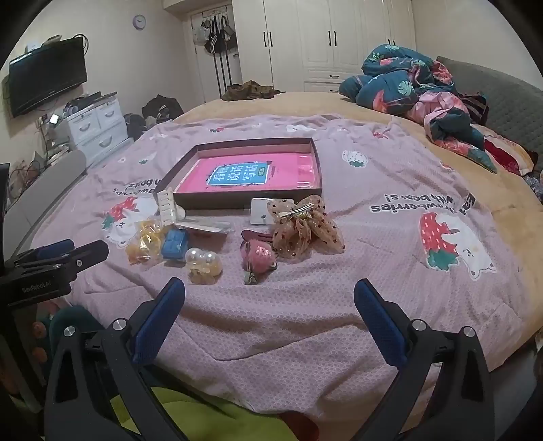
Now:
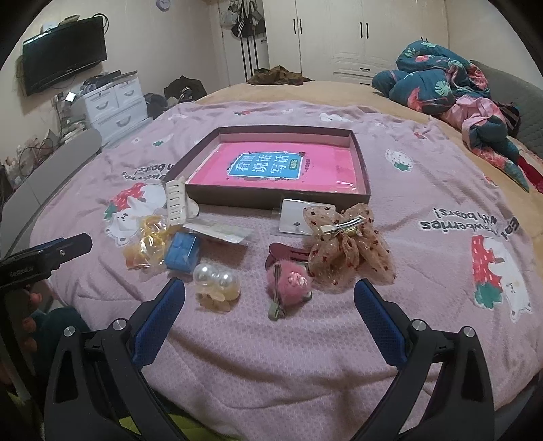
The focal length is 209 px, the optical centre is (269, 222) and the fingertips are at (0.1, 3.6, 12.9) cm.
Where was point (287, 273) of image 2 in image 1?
[255, 247]
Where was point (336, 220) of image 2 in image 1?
[292, 208]
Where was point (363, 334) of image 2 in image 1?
[320, 290]
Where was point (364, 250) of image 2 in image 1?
[314, 228]
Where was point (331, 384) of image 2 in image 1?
[297, 329]
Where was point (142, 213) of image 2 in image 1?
[137, 220]
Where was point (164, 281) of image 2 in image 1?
[162, 269]
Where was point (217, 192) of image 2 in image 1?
[199, 198]
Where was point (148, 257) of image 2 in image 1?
[147, 250]
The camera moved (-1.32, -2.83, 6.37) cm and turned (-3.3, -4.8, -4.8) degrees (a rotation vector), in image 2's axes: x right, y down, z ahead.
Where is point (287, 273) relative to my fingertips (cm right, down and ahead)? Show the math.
In image 1: (255, 247)
Lens distortion: small
Without the rotation = (255, 247) rotated by (3.3, 4.8, 4.8) degrees = (271, 234)
Disparity in y = 234 - 273 = -39 px
Pixels from centre = 234 - 222 = 12 px
Depth = (focal length * move down - pixels from centre * move ahead) / disparity = (209 * (-2.83) - 12 * 6.37) / (-39) = (-591.47 - 76.44) / (-39) = -667.91 / (-39) = 17.1 cm
Right of the camera = (x - centre x) * depth / focal length = (287 - 269) * 17.1 / 209 = 1.5 cm
Down from the camera = (y - centre y) * depth / focal length = (273 - 222) * 17.1 / 209 = 4.2 cm
Offset = (right, down, depth) - fingertips = (1.5, 4.2, 17.1) - (0.1, 3.6, 12.9) = (1.4, 0.6, 4.2) cm
Would closing now pinch that exact spot? no
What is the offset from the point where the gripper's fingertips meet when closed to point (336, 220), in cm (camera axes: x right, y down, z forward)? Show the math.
In image 1: (292, 208)
Lens distortion: too large to triangulate
Depth ~ 19.8 cm
Right of the camera ~ 6.6 cm
Down from the camera ~ -0.2 cm
Offset = (right, down, depth) - fingertips = (6.6, -0.2, 19.8) - (0.1, 3.6, 12.9) = (6.5, -3.8, 6.9) cm
Would closing now pinch that exact spot? no
